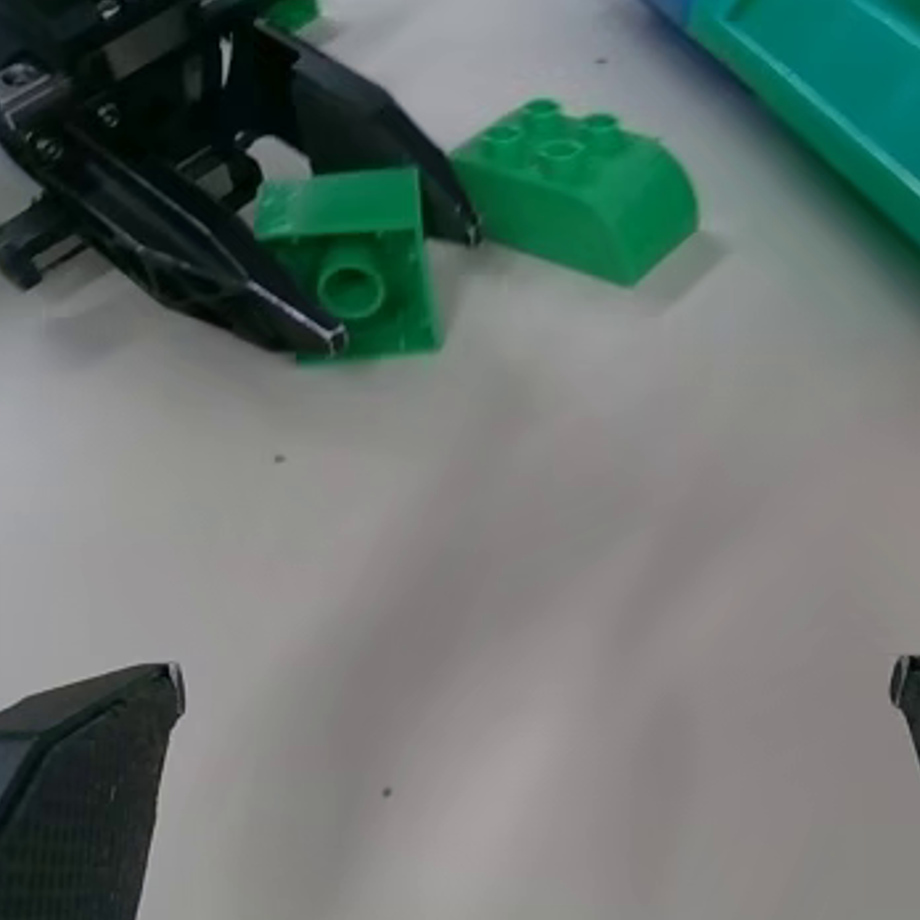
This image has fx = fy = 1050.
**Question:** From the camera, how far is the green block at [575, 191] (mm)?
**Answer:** 222 mm.

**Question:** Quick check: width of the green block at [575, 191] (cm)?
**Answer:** 3.4 cm.

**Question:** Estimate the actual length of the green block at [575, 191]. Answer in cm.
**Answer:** 5.6 cm.

